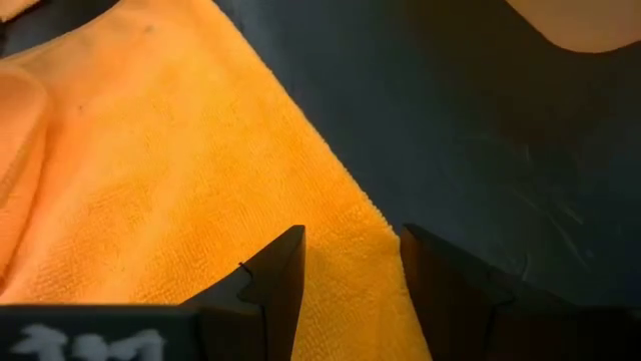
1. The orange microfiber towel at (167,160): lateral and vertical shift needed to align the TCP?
8.0 centimetres to the left / 1.4 centimetres up
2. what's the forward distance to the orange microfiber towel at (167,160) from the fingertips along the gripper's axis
Approx. 4.3 centimetres
